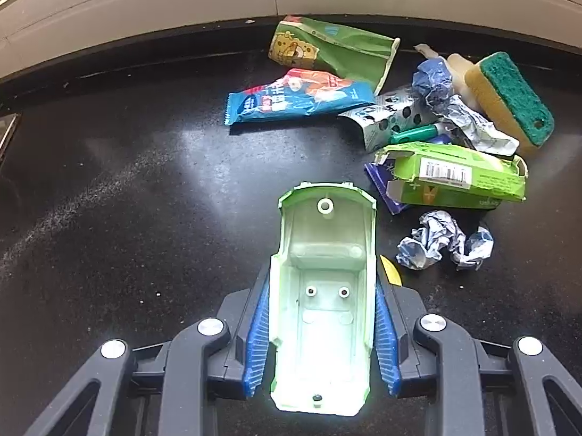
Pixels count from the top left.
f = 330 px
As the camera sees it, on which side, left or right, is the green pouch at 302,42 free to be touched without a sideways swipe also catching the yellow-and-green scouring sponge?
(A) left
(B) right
A
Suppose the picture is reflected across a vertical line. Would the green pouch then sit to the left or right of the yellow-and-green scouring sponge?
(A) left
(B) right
B
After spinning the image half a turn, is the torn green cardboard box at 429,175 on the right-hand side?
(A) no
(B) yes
A
